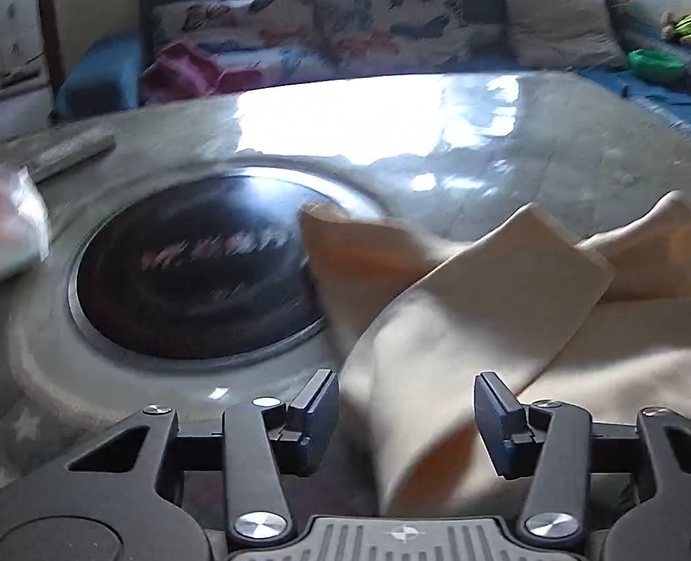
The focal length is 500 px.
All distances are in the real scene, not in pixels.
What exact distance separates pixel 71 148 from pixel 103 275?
0.226m

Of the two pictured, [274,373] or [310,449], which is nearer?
[310,449]

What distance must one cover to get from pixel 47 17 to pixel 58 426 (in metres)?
2.012

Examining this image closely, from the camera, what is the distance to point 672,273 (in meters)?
0.280

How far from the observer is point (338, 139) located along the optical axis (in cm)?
50.8

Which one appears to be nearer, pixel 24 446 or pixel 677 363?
pixel 677 363

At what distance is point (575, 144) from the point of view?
510 millimetres

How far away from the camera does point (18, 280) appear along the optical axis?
33.7 cm

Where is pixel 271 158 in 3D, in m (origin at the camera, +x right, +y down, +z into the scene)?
(-0.073, -0.118, 0.476)

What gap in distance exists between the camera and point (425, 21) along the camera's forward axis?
1.785 meters

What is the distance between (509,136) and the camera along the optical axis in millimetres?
519

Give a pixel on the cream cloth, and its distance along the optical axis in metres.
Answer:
(538, 326), 0.254 metres

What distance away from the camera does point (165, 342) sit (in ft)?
0.981

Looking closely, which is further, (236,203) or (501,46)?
(501,46)

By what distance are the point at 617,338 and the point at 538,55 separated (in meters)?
2.046

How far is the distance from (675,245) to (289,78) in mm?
1500

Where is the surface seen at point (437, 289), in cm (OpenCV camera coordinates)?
(5.1, 0.5, 27.4)

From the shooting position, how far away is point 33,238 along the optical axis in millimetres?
331

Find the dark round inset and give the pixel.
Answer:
(189, 278)
